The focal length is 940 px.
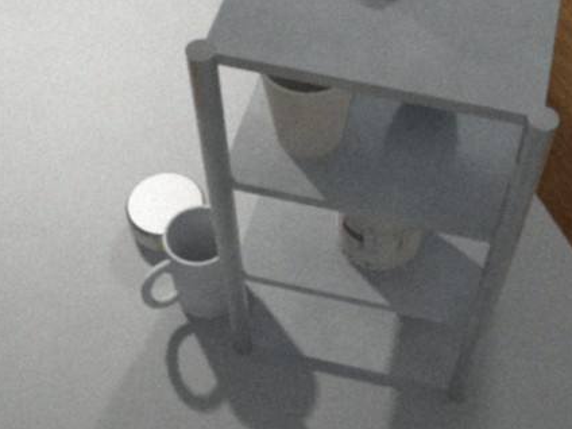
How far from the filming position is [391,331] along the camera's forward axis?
0.96 meters

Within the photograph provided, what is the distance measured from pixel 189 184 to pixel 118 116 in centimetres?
16.1

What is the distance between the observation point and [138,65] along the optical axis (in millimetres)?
1180

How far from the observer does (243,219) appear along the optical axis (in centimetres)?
105.0

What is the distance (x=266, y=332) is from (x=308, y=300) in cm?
5.6

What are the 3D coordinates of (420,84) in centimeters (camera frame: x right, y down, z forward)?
(8.5, -8.2, 58.4)

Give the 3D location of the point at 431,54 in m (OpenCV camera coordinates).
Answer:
(0.094, -0.104, 0.598)

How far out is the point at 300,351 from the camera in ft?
3.11

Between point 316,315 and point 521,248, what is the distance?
243mm

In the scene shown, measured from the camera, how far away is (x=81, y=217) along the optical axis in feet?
3.47

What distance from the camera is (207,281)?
921mm

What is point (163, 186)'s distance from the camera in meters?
1.03

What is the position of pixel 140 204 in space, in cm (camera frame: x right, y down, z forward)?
(-15.4, -1.1, 102.2)

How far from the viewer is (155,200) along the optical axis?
1.02 metres

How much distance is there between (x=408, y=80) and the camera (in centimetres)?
58.6

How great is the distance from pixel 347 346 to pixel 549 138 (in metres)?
0.43
